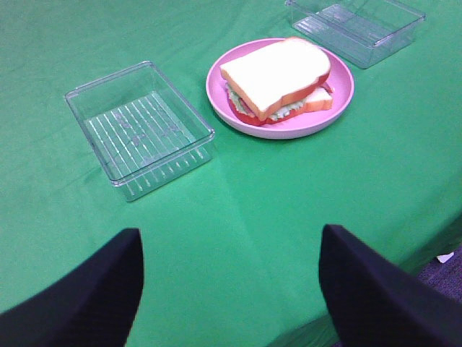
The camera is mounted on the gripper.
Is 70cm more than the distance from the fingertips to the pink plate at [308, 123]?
yep
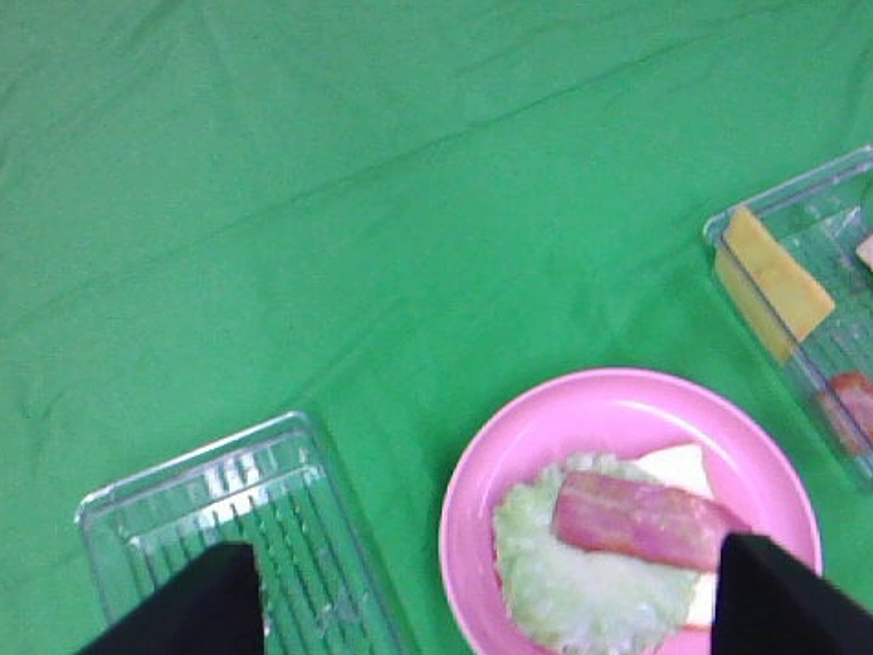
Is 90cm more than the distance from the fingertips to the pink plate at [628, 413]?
yep
